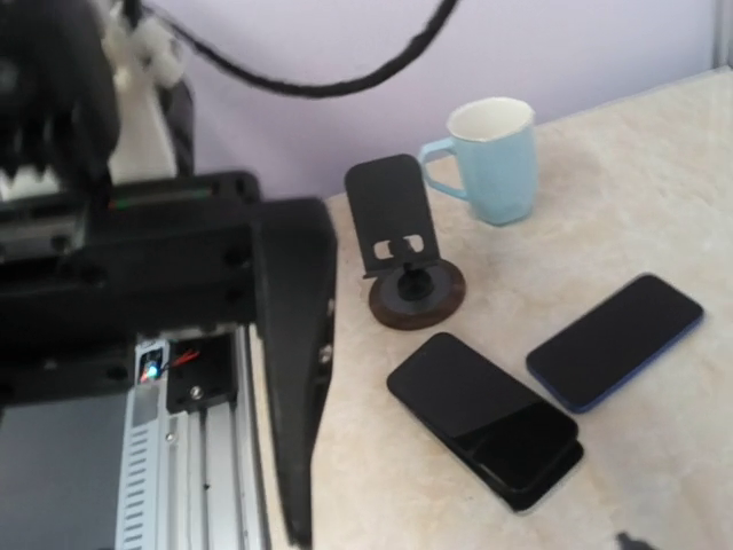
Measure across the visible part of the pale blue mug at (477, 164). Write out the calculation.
Actual size ≈ 12.0 cm
Opposite edges: (473, 102), (482, 219)
Size in pixels = √((482 - 473)² + (219 - 102)²) = 117 px
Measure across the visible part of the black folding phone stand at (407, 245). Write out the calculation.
Actual size ≈ 15.4 cm
Opposite edges: (390, 158), (424, 327)
Size in pixels = √((424 - 390)² + (327 - 158)²) = 172 px
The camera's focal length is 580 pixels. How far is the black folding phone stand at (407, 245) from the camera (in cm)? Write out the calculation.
Distance = focal length × actual size / size in pixels = 580 × 15.4 / 172 = 51.9 cm
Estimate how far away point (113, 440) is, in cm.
52.0
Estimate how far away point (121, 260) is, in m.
0.148
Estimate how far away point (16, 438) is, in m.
0.556
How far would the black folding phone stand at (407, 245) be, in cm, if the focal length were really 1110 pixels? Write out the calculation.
Distance = focal length × actual size / size in pixels = 1110 × 15.4 / 172 = 99.4 cm
